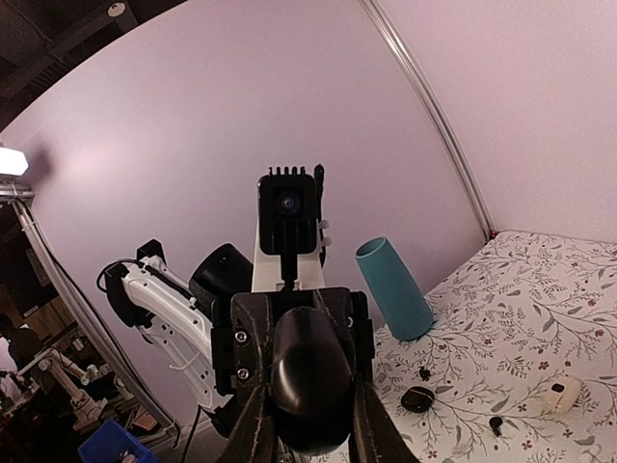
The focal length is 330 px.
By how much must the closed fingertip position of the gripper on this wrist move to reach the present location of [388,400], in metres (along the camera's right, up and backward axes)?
(0.137, -0.246, -0.417)

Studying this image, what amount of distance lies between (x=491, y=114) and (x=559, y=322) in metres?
0.469

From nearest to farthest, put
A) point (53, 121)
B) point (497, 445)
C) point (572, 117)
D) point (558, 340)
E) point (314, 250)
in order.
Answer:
1. point (314, 250)
2. point (497, 445)
3. point (558, 340)
4. point (572, 117)
5. point (53, 121)

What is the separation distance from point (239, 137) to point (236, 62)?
18.6 cm

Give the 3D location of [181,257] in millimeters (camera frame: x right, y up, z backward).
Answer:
(-288, -62, -701)

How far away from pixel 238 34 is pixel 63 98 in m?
0.462

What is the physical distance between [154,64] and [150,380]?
30.31 inches

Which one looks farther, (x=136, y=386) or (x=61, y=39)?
(x=61, y=39)

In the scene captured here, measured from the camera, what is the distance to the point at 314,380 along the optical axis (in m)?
0.080

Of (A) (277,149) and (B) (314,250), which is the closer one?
(B) (314,250)

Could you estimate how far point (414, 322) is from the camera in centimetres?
61.8

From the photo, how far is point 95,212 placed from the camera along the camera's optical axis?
0.648 m

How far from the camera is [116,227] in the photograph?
0.662 meters

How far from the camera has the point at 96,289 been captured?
660 mm

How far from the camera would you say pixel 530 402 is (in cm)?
33.8

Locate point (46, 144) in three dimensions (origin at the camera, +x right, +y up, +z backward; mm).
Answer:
(-637, 207, -602)

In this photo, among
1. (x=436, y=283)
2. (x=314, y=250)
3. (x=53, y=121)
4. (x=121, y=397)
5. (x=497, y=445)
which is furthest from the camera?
(x=121, y=397)

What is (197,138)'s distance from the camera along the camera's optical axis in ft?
2.257

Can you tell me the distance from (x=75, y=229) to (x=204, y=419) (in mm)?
568

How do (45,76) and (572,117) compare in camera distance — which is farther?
(45,76)

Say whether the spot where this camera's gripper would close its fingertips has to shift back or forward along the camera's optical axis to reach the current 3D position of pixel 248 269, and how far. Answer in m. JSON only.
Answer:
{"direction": "forward", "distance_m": 0.195}

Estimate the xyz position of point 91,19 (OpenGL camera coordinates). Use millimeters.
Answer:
(-1726, 1655, -1827)

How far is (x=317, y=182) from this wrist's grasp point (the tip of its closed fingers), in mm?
143

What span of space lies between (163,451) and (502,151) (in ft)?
3.675

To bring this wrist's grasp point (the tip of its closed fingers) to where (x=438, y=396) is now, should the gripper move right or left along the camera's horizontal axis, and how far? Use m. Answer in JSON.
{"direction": "right", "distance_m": 0.206}

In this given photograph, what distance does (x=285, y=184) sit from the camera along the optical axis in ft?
0.636

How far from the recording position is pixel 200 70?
67.4cm
